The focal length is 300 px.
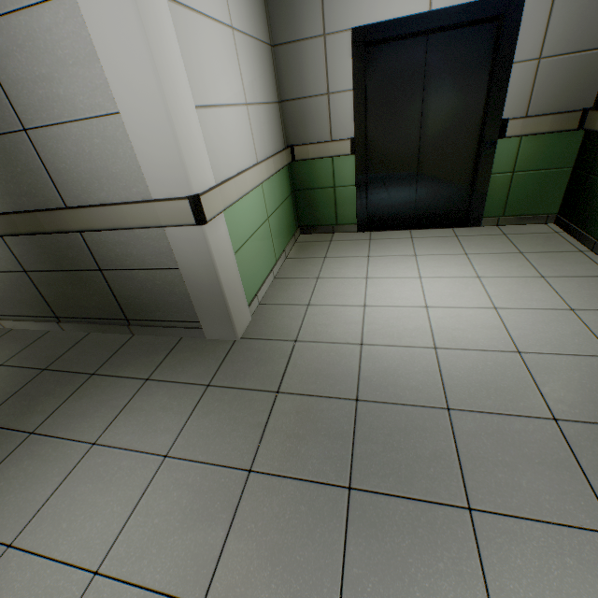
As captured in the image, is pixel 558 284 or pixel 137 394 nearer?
pixel 137 394

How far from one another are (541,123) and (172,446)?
14.1 ft

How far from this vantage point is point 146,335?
2.65m

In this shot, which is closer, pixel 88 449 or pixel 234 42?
pixel 88 449

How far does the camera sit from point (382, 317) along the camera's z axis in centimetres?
244

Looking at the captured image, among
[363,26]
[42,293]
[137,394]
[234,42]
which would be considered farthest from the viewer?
[363,26]

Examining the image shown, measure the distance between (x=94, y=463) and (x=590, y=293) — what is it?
3.61 meters

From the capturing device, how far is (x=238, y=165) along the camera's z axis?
8.04 ft

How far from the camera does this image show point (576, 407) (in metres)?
1.57

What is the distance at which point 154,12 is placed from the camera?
4.87ft

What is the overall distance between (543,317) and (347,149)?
2.63m

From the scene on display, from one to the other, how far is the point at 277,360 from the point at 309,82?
10.0 ft

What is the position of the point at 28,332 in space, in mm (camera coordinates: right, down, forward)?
(-2693, 330, 2977)

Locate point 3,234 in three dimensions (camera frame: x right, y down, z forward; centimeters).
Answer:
(-231, -50, 234)

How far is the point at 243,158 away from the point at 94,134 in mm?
1082

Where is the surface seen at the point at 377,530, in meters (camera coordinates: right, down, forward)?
(0.32, 0.96, 1.24)

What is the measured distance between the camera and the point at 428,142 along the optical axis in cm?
346

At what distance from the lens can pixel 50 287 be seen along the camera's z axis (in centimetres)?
262

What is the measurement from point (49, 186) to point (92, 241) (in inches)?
16.6

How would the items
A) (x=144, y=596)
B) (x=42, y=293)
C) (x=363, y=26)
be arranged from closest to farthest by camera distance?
(x=144, y=596) < (x=42, y=293) < (x=363, y=26)

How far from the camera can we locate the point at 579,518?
119 centimetres

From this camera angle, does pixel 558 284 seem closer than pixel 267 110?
Yes

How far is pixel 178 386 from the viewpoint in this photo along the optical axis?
2.08 metres
